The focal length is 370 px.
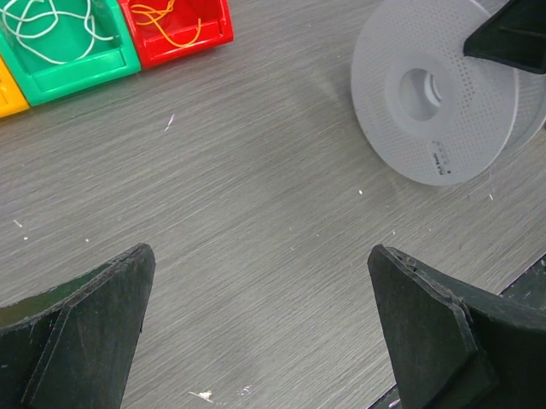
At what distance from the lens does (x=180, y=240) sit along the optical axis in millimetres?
385

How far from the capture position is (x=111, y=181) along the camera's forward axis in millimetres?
393

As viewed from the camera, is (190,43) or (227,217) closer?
(227,217)

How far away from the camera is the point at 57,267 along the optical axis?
35.4 centimetres

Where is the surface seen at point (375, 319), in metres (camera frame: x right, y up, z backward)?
(0.111, -0.124, -0.397)

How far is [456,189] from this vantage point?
0.48 m

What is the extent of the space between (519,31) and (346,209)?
235 mm

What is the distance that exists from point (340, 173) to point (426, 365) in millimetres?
366

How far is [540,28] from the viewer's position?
0.26 metres

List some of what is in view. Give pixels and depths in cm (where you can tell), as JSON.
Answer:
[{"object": "spool", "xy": [432, 94], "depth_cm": 39.3}, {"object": "wire", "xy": [160, 15]}]

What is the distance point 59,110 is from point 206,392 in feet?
1.11

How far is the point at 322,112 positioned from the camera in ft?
1.57

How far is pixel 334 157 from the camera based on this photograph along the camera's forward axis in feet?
1.50

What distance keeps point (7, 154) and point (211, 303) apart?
26.3 cm

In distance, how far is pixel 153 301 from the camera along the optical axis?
360 millimetres

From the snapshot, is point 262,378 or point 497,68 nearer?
point 497,68

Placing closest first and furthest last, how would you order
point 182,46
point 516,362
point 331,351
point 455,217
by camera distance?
point 516,362, point 331,351, point 182,46, point 455,217

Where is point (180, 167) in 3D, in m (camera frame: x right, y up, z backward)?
(-0.104, 0.042, -0.414)
